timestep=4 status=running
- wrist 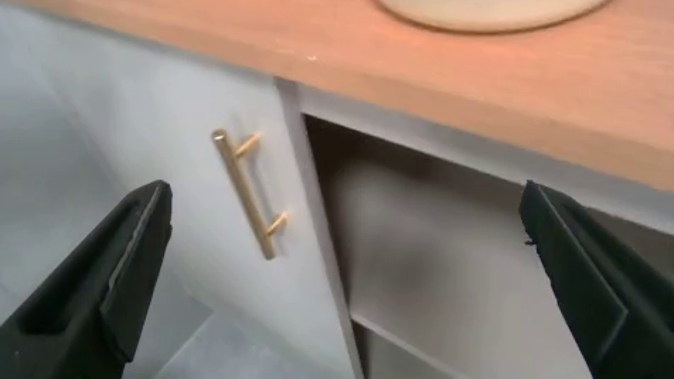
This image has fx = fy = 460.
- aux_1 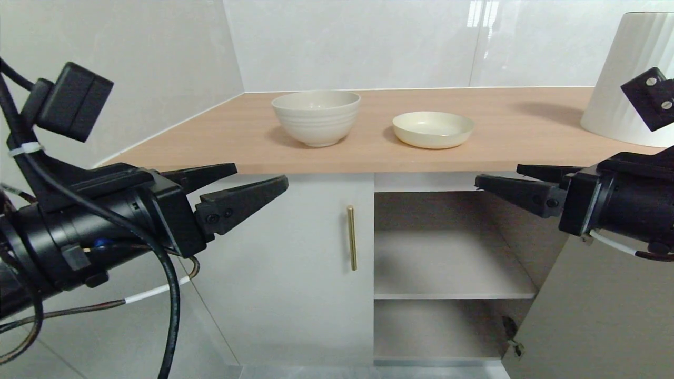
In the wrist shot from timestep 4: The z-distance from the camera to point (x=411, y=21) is 24.2 centimetres.
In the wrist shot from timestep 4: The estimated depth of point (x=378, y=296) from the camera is 56.8 centimetres.
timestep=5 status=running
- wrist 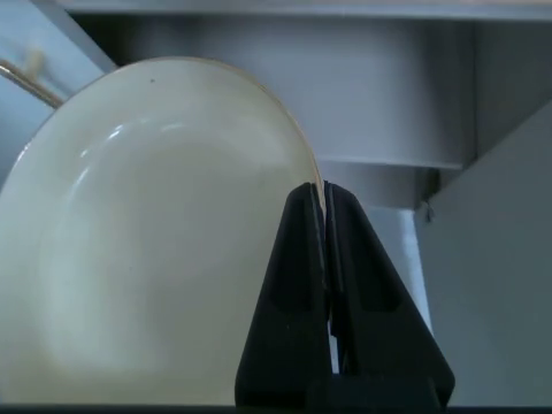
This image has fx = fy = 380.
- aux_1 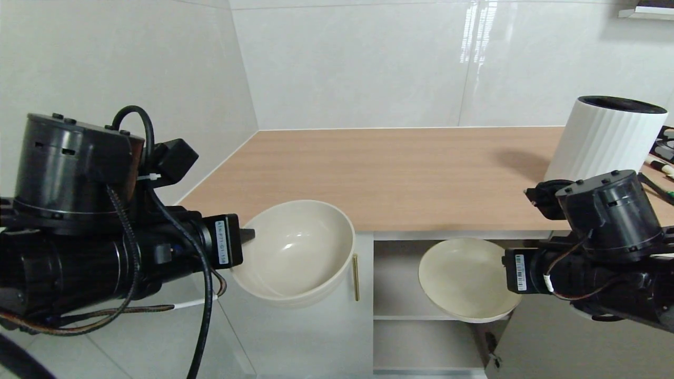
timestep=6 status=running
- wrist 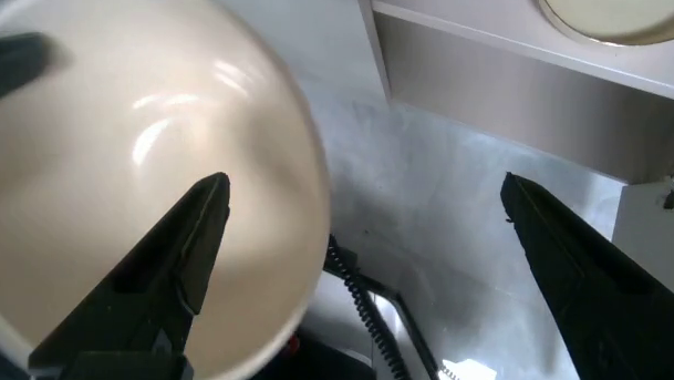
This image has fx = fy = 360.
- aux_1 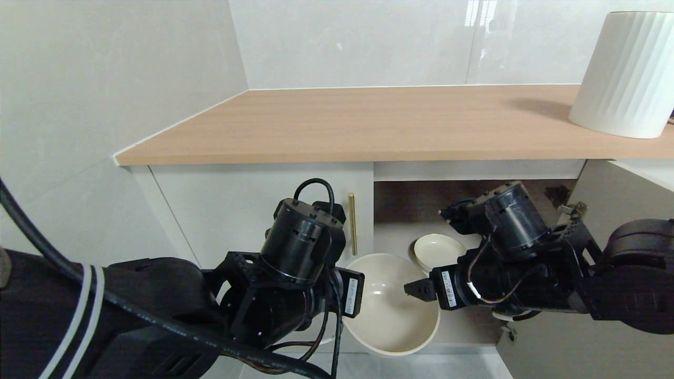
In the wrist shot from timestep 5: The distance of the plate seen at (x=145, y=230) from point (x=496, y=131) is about 41.6 centimetres.
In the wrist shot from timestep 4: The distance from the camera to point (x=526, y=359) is 48.8 centimetres.
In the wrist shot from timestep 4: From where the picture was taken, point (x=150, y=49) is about 34.1 centimetres away.
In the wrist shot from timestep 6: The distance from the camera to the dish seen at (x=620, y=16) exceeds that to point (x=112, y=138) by 13.6 centimetres.
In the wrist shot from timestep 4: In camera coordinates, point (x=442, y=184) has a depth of 67.9 centimetres.
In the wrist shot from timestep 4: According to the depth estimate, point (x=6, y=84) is 54.8 centimetres from the camera.
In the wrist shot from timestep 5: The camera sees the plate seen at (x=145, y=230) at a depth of 16.6 centimetres.
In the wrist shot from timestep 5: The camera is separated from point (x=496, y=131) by 42.1 centimetres.
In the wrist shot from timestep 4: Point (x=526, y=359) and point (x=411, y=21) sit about 39.7 centimetres from each other.
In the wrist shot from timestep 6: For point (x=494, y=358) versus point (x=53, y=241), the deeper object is point (x=494, y=358).
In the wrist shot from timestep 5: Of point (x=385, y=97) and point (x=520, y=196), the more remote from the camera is point (x=385, y=97).
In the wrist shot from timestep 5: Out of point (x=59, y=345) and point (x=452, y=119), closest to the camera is point (x=59, y=345).
